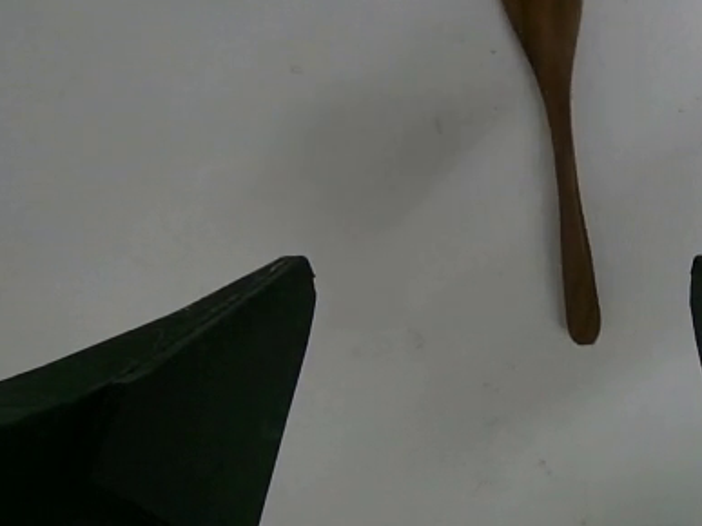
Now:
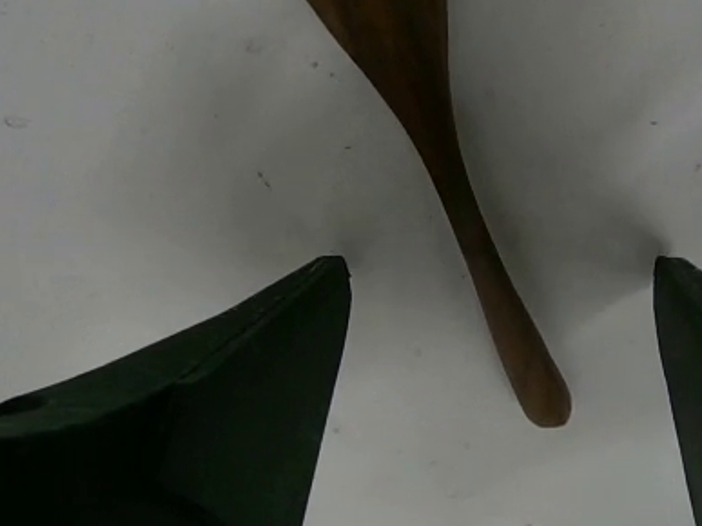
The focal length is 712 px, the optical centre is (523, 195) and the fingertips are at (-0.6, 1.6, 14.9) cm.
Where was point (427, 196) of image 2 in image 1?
[542, 146]
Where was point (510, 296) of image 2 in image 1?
[579, 219]
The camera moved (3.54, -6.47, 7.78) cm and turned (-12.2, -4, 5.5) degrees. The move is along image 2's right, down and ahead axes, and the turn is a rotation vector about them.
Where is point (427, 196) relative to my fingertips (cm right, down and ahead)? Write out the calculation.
Same point in image 1: (542, 146)
Lens distortion: small
With the camera's turn undone = (542, 146) rotated by (12.2, 4, -5.5) degrees = (581, -16)
Disparity in y = -16 - 196 = -212 px
Pixels from centre = -16 - 195 = -211 px
Depth = (focal length * move down - pixels from centre * move ahead) / disparity = (712 * (-6.47) - (-211) * 7.78) / (-212) = (-4606.64 - (-1641.58)) / (-212) = -2965.06 / (-212) = 14.0 cm
Right of the camera = (x - centre x) * depth / focal length = (427 - 523) * 14.0 / 712 = -1.9 cm
Down from the camera = (y - centre y) * depth / focal length = (196 - 195) * 14.0 / 712 = 0.0 cm
From the fingertips = (right, down, depth) - fingertips = (-1.9, 0.0, 14.0) - (-0.6, 1.6, 14.9) = (-1.3, -1.6, -0.9) cm
Would the fingertips close on that exact spot? maybe
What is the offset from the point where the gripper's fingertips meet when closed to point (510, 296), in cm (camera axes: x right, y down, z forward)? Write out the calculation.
Same point in image 1: (579, 219)
Lens distortion: small
With the camera's turn undone = (579, 219) rotated by (12.2, 4, -5.5) degrees = (626, 58)
Disparity in y = 58 - 296 = -238 px
Pixels from centre = 58 - 195 = -137 px
Depth = (focal length * move down - pixels from centre * move ahead) / disparity = (712 * (-6.47) - (-137) * 7.78) / (-238) = (-4606.64 - (-1065.86)) / (-238) = -3540.78 / (-238) = 14.9 cm
Right of the camera = (x - centre x) * depth / focal length = (510 - 523) * 14.9 / 712 = -0.3 cm
Down from the camera = (y - centre y) * depth / focal length = (296 - 195) * 14.9 / 712 = 2.1 cm
From the fingertips = (right, down, depth) - fingertips = (-0.3, 2.1, 14.9) - (-0.6, 1.6, 14.9) = (0.3, 0.5, 0.0) cm
Would the fingertips close on that exact spot? yes
